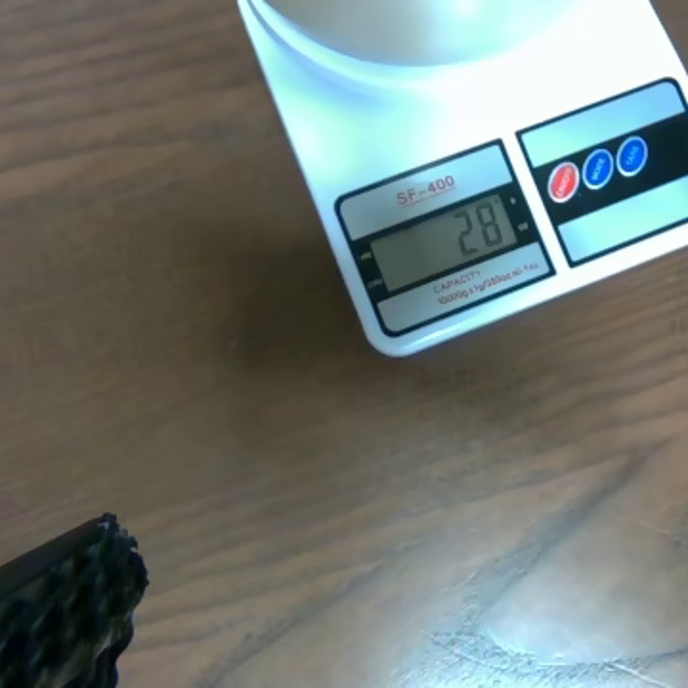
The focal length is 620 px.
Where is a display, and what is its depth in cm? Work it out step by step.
Location: (465, 236)
Endpoints: (379, 265), (508, 217)
Span in the image = sqrt((508 - 379)^2 + (265 - 217)^2) = 138 px
Real span ≈ 5.1 cm
Distance = focal length * real span / span in the image = 620 * 5.1 / 138 = 22.9 cm
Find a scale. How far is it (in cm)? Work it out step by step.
Location: (516, 171)
Endpoints: (309, 184), (670, 43)
Span in the image = sqrt((670 - 309)^2 + (184 - 43)^2) = 388 px
Real span ≈ 15.2 cm
Distance = focal length * real span / span in the image = 620 * 15.2 / 388 = 24.3 cm
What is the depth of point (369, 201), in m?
0.225
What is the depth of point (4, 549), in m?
0.215
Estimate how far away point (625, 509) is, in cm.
22.8
